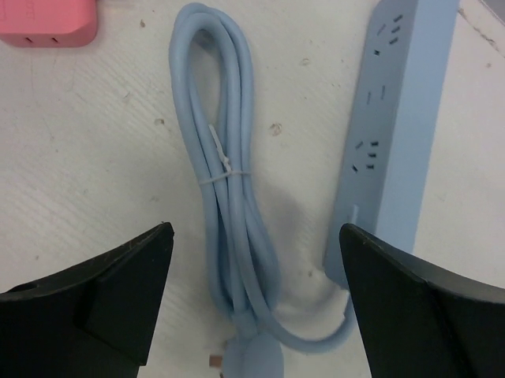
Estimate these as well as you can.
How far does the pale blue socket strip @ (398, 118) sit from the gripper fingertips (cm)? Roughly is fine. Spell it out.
Nine centimetres
